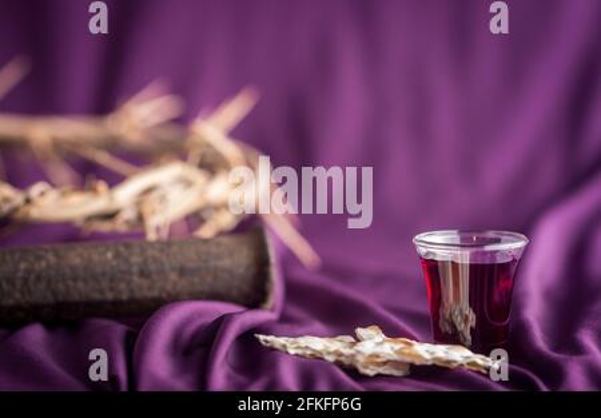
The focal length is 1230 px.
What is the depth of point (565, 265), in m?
0.474
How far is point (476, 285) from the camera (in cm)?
38.0
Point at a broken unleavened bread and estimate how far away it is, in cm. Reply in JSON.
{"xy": [378, 353], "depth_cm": 36.5}
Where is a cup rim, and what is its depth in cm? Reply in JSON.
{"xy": [496, 246], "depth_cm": 37.6}
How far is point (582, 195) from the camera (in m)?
0.517
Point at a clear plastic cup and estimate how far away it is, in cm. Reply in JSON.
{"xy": [470, 285], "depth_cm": 38.0}
